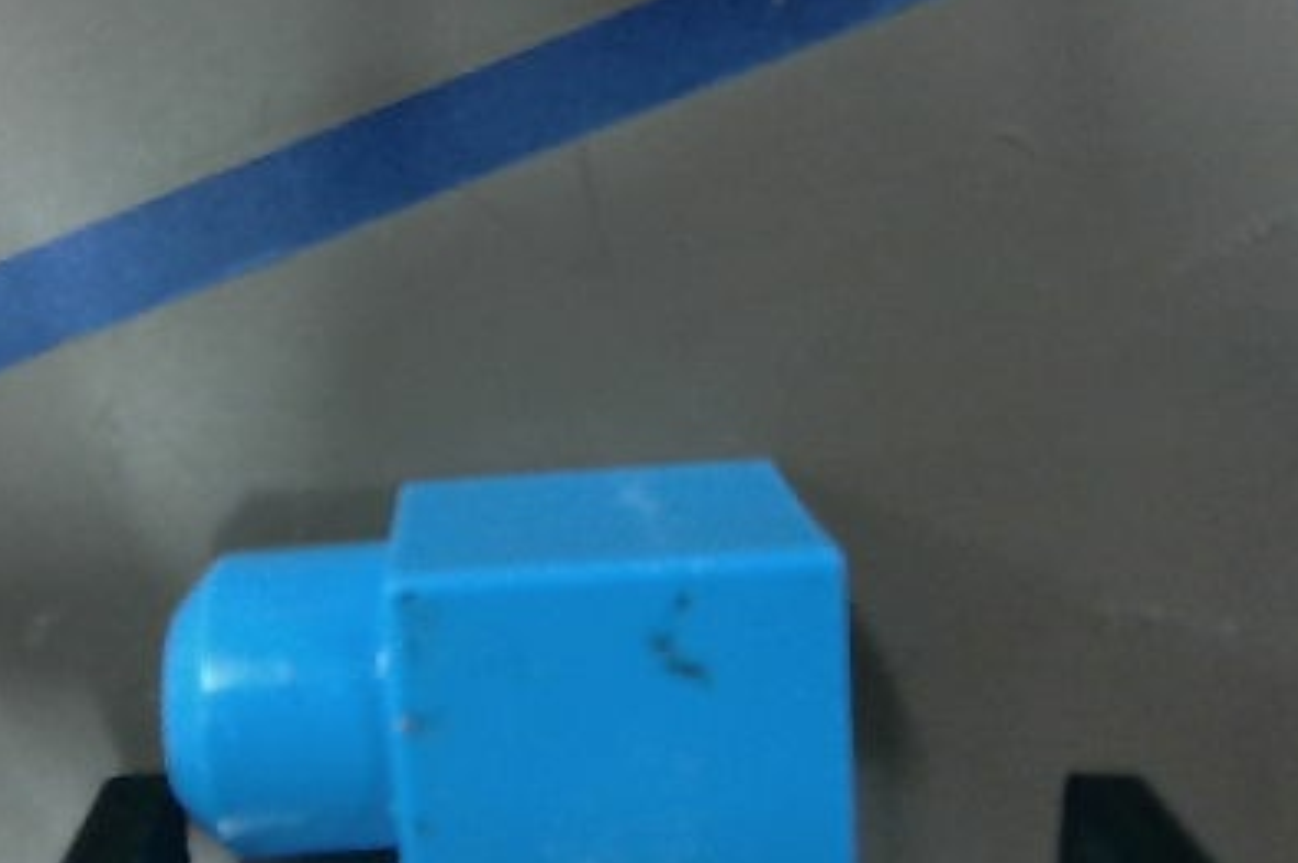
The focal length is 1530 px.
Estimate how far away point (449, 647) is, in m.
0.124
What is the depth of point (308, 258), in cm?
15.0
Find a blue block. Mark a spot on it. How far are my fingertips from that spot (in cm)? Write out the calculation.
Where the fingertips would meet: pixel (634, 811), depth ≈ 16.0 cm
Blue block: pixel (584, 676), depth ≈ 12.4 cm
Forward = object depth − fingertip depth = 12.4 − 16.0 = -3.6 cm
Right of the fingertips ≈ -0.7 cm
Down from the fingertips ≈ -2.4 cm
Total distance = √(forward² + right² + down²) = √((-3.6)² + (-0.7)² + (-2.4)²) = 4.4 cm
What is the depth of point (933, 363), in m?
0.153
